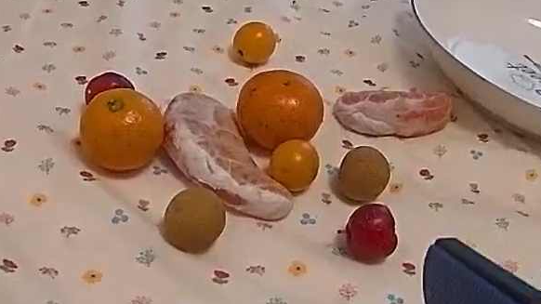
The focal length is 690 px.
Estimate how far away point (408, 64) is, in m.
0.44
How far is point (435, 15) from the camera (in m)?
0.46
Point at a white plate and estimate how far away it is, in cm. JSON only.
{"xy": [522, 48], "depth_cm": 47.7}
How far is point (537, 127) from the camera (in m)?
0.37
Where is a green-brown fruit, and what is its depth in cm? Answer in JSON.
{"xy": [192, 224], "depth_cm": 28.2}
